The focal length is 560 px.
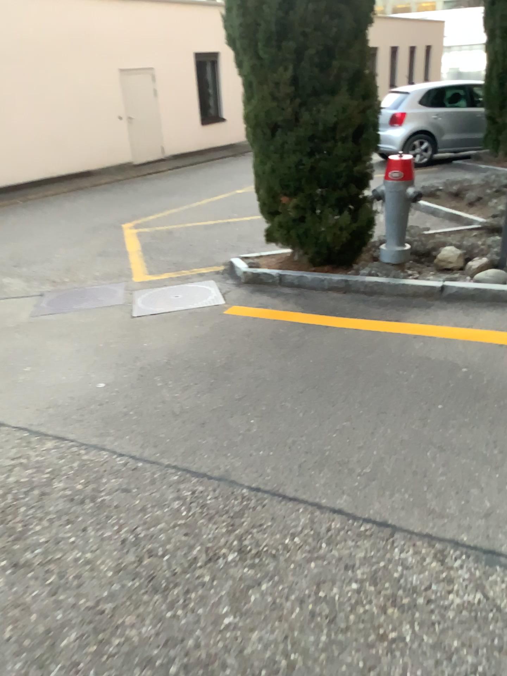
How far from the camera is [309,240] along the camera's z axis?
435cm

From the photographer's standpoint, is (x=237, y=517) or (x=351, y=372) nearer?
(x=237, y=517)

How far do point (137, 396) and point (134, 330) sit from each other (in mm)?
962

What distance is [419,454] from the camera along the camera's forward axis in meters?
2.28

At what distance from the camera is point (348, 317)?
3662mm

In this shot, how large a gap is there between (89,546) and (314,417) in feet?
3.74

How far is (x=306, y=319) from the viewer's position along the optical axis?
145 inches

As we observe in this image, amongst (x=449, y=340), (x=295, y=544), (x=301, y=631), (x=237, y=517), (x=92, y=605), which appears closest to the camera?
(x=301, y=631)

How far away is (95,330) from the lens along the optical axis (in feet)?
12.9

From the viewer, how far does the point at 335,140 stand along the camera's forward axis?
405cm

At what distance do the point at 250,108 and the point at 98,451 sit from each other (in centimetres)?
271

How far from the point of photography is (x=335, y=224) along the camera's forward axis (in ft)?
14.1

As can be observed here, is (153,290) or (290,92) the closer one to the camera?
(290,92)

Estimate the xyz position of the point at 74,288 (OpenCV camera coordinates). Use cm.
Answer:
(-158, -38, 493)

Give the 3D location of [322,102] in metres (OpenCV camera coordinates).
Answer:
(0.49, -1.59, 3.91)

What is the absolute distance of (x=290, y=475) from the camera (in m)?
2.25

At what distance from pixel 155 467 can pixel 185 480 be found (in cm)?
17

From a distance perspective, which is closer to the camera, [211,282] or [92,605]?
[92,605]

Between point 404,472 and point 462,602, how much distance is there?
606 millimetres

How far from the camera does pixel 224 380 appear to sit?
10.0 ft

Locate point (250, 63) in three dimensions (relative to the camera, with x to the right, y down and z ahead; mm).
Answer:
(-10, -1850, 3869)

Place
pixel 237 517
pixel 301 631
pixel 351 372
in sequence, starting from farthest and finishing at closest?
pixel 351 372 → pixel 237 517 → pixel 301 631

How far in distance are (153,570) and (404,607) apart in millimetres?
804
